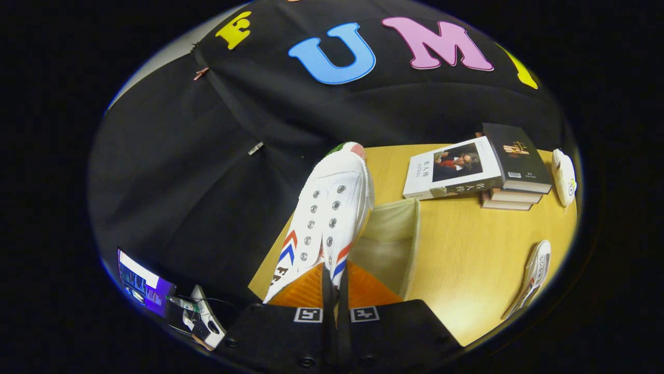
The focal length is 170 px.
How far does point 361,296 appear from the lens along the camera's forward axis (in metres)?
0.084

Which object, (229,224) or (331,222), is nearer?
(331,222)

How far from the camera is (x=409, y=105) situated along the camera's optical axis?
1.846ft

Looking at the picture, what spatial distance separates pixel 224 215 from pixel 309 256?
0.931 metres

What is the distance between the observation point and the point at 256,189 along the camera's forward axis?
0.985m

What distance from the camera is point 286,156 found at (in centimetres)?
105.0

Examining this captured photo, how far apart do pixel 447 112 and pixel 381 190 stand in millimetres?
479

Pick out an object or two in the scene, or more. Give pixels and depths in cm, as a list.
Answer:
- held shoe (332, 213): 15.0 cm
- storage box (391, 244): 38.7 cm
- wooden table (467, 249): 29.0 cm

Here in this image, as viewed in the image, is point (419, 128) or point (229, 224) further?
point (229, 224)

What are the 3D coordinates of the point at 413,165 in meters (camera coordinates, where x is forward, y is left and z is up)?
(0.499, -0.243, 0.102)

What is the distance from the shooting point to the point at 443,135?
23.84 inches

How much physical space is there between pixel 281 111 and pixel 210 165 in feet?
1.739

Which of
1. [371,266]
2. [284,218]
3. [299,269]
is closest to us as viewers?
[299,269]

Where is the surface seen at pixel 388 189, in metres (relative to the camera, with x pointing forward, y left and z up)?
(0.543, -0.170, 0.015)

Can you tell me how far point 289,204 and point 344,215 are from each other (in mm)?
1061

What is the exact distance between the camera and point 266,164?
103.7 centimetres

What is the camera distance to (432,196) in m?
0.401

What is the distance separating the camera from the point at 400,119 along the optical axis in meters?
0.634
